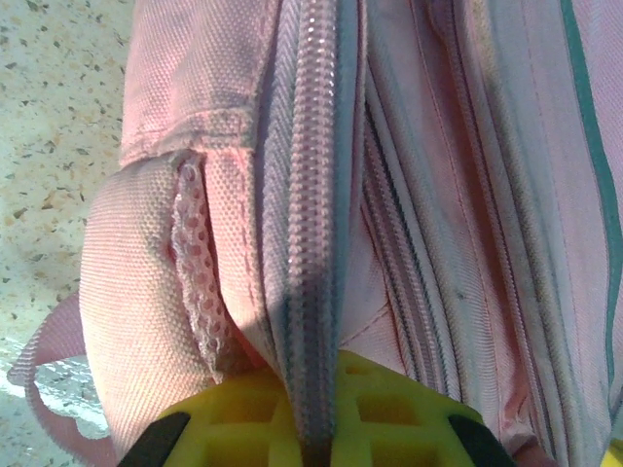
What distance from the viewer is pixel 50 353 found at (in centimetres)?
14.0

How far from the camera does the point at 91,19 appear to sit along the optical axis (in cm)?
14.0

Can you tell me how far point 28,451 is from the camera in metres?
0.151

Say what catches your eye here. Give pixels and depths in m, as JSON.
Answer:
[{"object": "pale zip strip", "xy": [317, 196], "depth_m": 0.061}]

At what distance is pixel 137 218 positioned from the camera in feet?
0.232

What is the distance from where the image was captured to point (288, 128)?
0.204 ft

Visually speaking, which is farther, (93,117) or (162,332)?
(93,117)

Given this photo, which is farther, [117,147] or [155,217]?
[117,147]

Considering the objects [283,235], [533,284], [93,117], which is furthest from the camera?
[93,117]

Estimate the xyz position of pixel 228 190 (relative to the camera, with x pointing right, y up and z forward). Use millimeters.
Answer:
(-14, 7, 65)

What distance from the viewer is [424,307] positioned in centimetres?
9.9

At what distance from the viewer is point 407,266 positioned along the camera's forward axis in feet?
0.318

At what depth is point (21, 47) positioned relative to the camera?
131mm

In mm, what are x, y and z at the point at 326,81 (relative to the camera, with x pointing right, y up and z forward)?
(2, 25, 62)

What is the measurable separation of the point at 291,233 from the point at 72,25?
0.137 m

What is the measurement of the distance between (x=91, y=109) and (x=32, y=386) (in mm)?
109

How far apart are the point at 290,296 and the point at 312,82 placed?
0.115ft

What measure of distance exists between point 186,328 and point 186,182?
27mm
